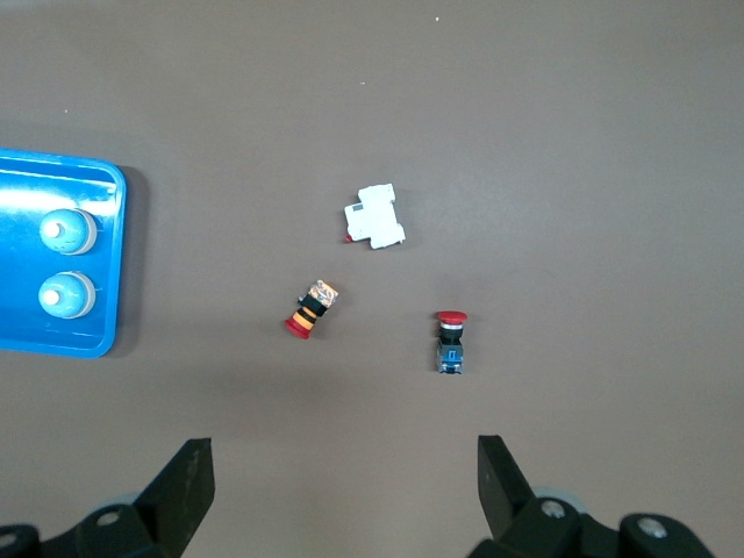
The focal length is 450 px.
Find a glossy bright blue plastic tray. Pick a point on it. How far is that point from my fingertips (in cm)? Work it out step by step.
Where the fingertips would meet: at (345, 444), depth ≈ 16.4 cm
Glossy bright blue plastic tray: at (40, 183), depth ≈ 60.9 cm
Ahead = object depth − fingertip depth = 60.9 − 16.4 = 44.5 cm
Right of the fingertips ≈ -44.7 cm
Down from the fingertips ≈ -19.3 cm
Distance = √(ahead² + right² + down²) = √(44.5² + (-44.7)² + (-19.3)²) = 66.0 cm
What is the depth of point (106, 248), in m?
0.613
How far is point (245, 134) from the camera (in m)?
0.602
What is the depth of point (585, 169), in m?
0.595
